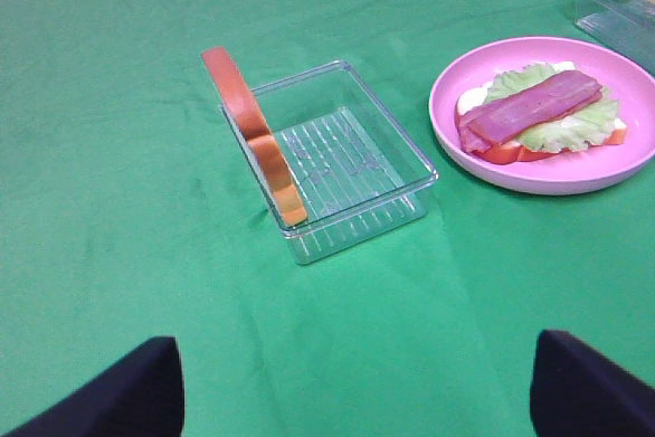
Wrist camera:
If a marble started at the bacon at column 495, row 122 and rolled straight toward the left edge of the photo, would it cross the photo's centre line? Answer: yes
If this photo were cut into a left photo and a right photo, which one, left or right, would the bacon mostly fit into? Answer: right
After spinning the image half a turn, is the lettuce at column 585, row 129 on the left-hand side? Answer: yes
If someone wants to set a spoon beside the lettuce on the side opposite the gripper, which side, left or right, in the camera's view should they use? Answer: right
